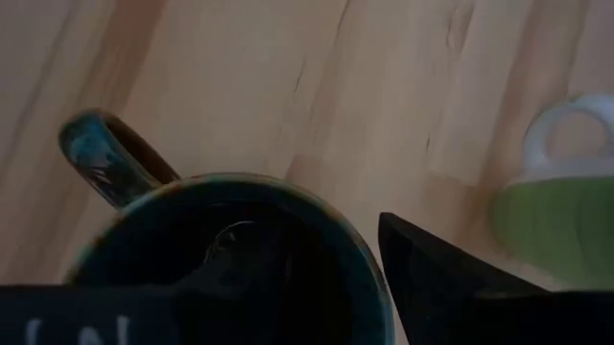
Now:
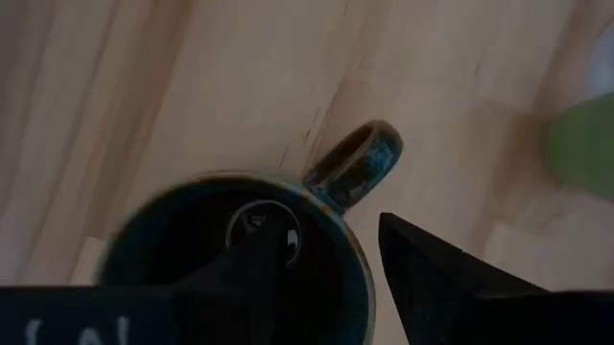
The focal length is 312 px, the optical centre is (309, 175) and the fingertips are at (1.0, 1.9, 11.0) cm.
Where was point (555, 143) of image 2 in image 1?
[503, 218]
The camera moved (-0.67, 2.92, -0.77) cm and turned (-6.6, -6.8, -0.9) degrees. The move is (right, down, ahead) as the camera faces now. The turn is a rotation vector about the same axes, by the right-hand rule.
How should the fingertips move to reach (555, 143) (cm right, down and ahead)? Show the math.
Same point in image 1: (503, 218)
Lens distortion: small
Corrected for the turn = (503, 218) rotated by (6.6, 6.8, 0.9) degrees = (556, 187)
Shift in y = 187 − 143 = 44 px
Pixels from centre = 187 − 175 = 12 px
Depth = (focal length × move down − pixels from centre × move ahead) ÷ shift = (312 × 2.92 − 12 × (-0.77)) ÷ 44 = (911.04 − (-9.24)) ÷ 44 = 920.28 ÷ 44 = 20.9 cm
Right of the camera ≈ 16.8 cm
Down from the camera ≈ -2.2 cm
From the fingertips = (right, down, depth) − fingertips = (16.8, -2.2, 20.9) − (1.0, 1.9, 11.0) = (15.8, -4.1, 9.9) cm
Between the fingers? no
